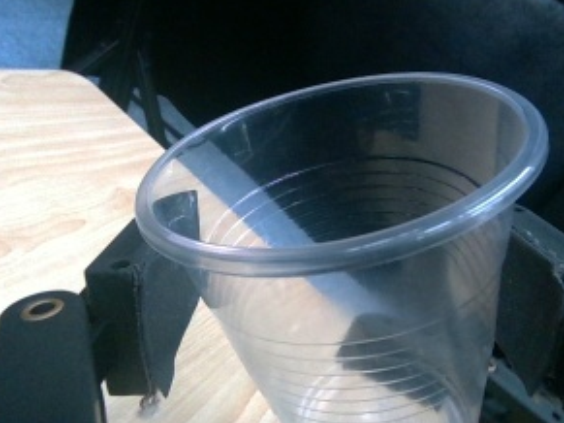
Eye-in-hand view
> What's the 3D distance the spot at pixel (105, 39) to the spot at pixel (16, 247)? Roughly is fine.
roughly 46 inches
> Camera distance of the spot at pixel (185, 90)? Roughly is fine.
roughly 54 inches
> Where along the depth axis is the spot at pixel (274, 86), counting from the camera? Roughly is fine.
roughly 46 inches
